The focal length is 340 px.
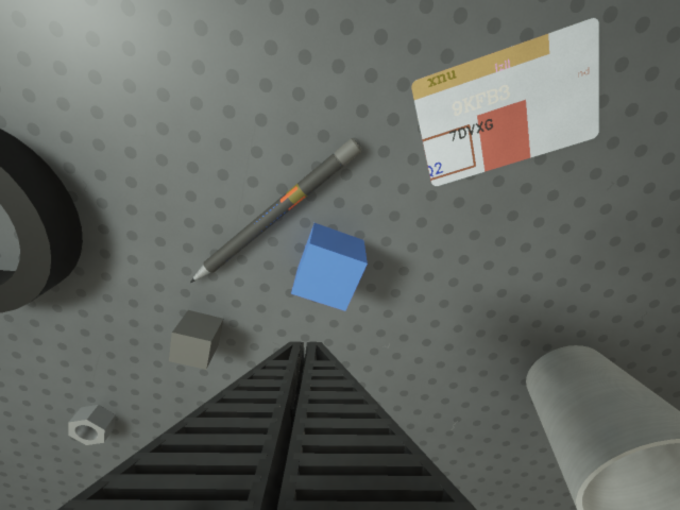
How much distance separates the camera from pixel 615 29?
154mm

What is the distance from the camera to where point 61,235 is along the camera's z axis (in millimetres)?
183

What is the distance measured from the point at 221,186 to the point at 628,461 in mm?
298

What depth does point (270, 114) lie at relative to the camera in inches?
6.73

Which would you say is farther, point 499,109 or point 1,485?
point 1,485

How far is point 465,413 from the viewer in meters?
0.260

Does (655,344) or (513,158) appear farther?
(655,344)

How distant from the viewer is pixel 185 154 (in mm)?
180

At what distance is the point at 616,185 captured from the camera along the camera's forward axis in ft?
0.606

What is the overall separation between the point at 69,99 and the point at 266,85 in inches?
3.90

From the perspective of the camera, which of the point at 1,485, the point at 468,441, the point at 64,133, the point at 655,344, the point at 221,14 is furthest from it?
the point at 1,485

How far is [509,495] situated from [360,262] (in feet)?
0.942

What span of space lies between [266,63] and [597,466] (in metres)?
0.253

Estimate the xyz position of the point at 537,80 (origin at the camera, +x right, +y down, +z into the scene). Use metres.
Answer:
(0.095, -0.084, 0.163)

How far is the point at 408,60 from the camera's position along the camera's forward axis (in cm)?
16.0

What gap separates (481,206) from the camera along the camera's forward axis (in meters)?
0.190

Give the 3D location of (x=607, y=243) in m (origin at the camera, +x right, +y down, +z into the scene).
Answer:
(0.157, -0.007, 0.199)
